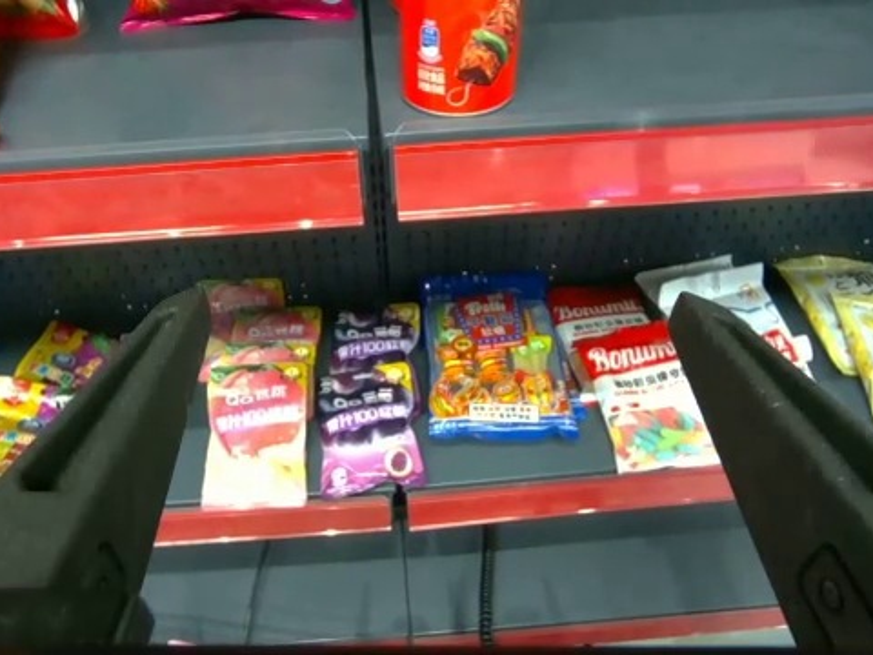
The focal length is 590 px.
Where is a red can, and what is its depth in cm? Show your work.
Position in the image: (459, 51)
Edges: (402, 58), (517, 58)
Apparent span = 517 - 402 = 115 px
True span ≈ 6.1 cm
Depth = focal length * true span / apparent span = 590 * 6.1 / 115 = 31.3 cm
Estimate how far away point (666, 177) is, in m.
0.314
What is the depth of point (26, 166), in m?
0.304
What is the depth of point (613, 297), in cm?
77.3
